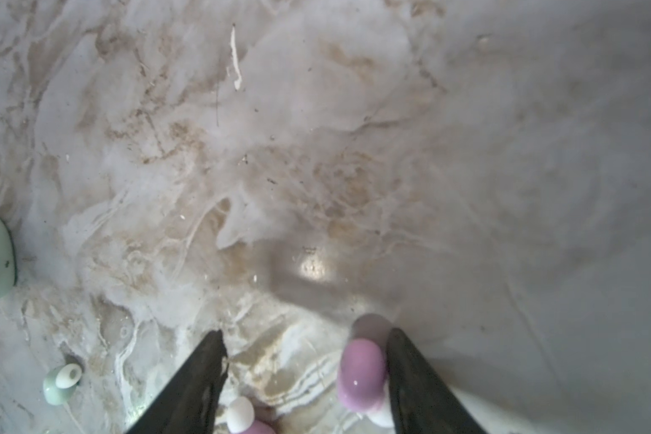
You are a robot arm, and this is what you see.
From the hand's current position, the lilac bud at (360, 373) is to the right.
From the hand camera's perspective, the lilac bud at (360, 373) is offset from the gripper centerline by 3 mm down.
